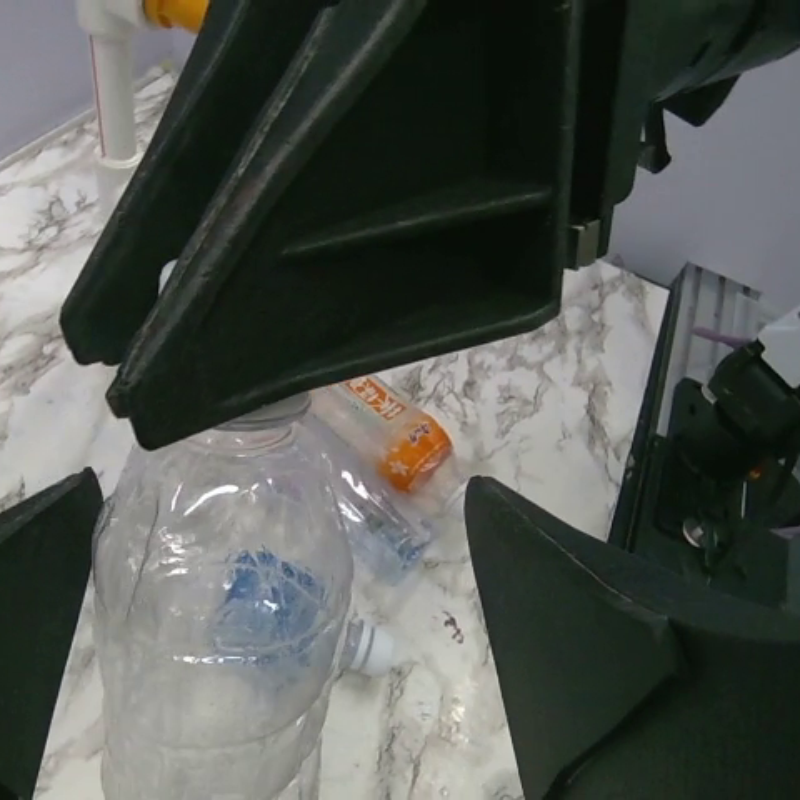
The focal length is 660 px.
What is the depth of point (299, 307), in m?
0.109
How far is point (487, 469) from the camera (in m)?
0.566
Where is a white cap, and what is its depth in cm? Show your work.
Location: (377, 650)
Edges: (369, 676), (383, 628)
Size in the image = √((383 − 369)² + (676 − 628)²) = 50 px
Real size ≈ 3.1 cm
Distance from the camera = focal length × real size ÷ size in the image = 660 × 3.1 ÷ 50 = 40.9 cm
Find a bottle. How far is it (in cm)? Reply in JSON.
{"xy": [225, 562], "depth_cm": 13.2}
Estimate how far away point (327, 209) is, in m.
0.103
